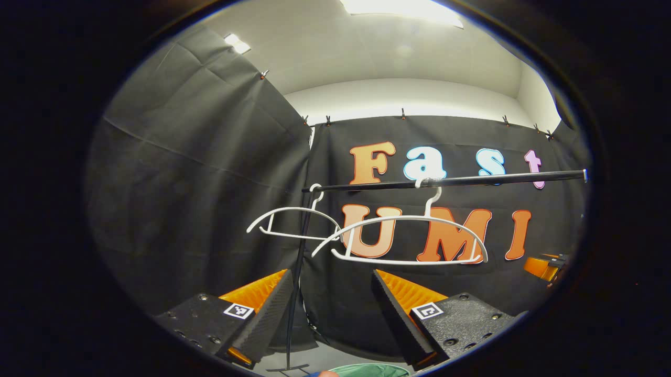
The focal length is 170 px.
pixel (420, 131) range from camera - 33 inches
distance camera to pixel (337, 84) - 74 inches
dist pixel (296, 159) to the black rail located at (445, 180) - 36 inches
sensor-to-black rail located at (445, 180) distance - 11 inches
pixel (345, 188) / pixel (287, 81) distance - 90 inches
